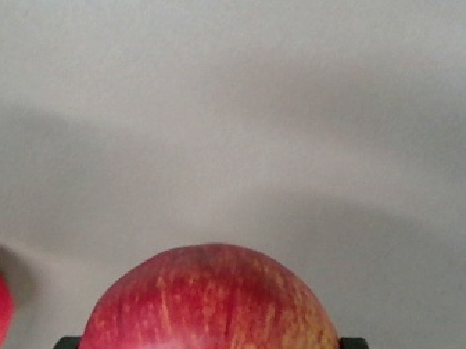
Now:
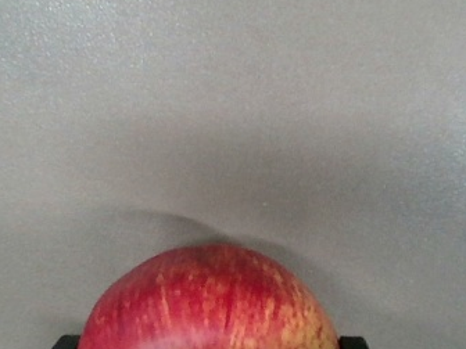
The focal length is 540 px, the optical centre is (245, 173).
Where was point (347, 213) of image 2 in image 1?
[344, 147]
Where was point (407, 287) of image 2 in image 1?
[385, 197]
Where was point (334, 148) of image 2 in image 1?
[336, 104]
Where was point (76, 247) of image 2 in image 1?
[166, 168]
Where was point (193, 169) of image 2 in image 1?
[241, 117]
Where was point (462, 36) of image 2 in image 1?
[426, 26]
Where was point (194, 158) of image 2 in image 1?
[242, 110]
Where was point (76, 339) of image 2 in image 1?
on the gripper
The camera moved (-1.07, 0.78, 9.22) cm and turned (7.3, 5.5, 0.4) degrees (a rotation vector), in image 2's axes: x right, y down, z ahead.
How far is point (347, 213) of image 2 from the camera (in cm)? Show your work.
In image 1: (344, 147)
Lens distortion: small
Corrected for the turn = (344, 147) rotated by (-7.3, -5.5, -0.4) degrees = (291, 215)
Shift in x = 291 - 347 = -56 px
Pixels from centre = 291 - 245 = 46 px
Depth = (focal length * move right - pixels from centre * move ahead) / shift = (540 * (-1.07) - 46 * 9.22) / (-56) = (-577.8 - 424.12) / (-56) = -1001.92 / (-56) = 17.9 cm
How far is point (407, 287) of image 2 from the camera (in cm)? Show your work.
In image 1: (385, 197)
Lens distortion: small
Corrected for the turn = (385, 197) rotated by (-7.3, -5.5, -0.4) degrees = (333, 265)
Shift in x = 333 - 407 = -74 px
Pixels from centre = 333 - 245 = 88 px
Depth = (focal length * move right - pixels from centre * move ahead) / shift = (540 * (-1.07) - 88 * 9.22) / (-74) = (-577.8 - 811.36) / (-74) = -1389.16 / (-74) = 18.8 cm
